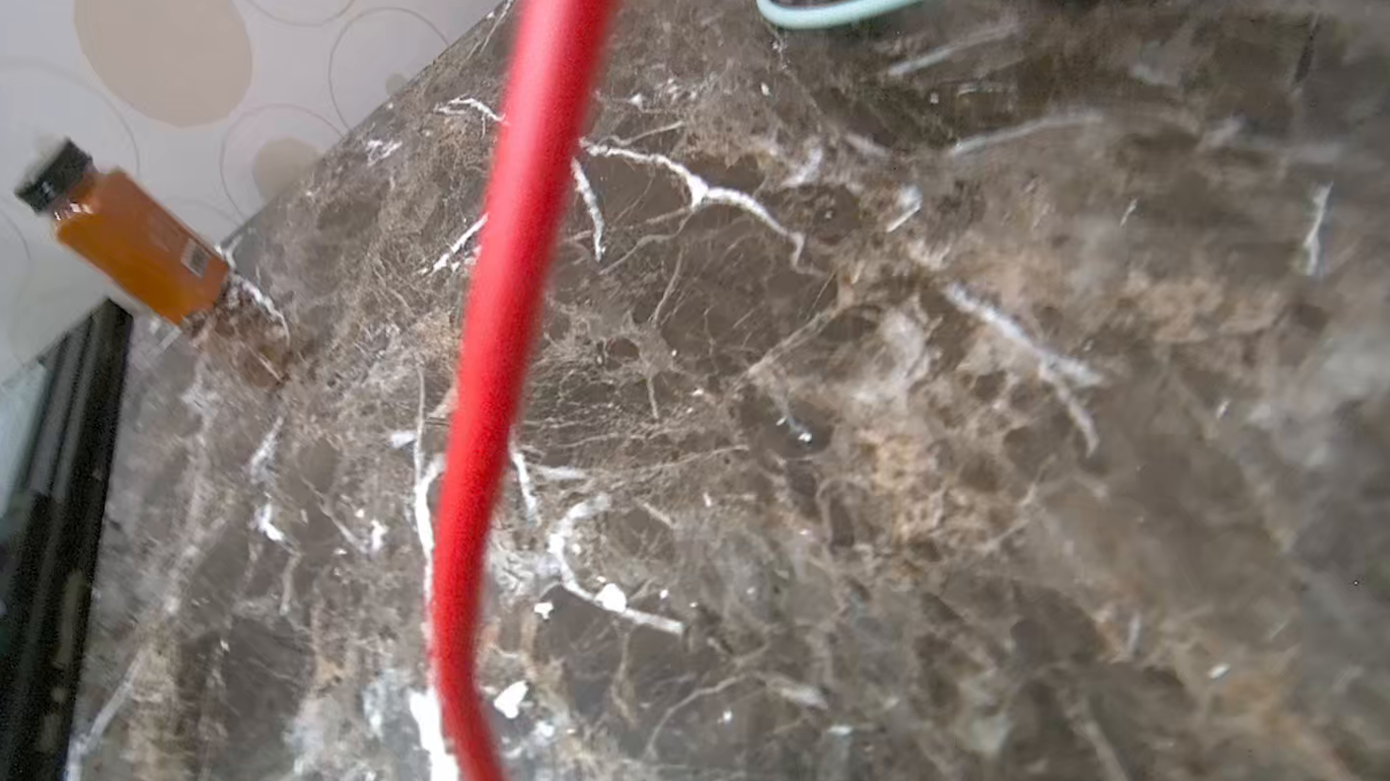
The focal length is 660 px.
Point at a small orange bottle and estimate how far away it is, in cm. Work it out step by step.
Location: (131, 238)
Edges: (98, 269), (156, 201)
Apparent size = √((156 − 98)² + (269 − 201)²) = 89 px
Actual size ≈ 5.1 cm
Depth = focal length × actual size / apparent size = 660 × 5.1 / 89 = 37.8 cm
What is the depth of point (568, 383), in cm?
24.6
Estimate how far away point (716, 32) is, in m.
0.321
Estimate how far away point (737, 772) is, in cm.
15.4
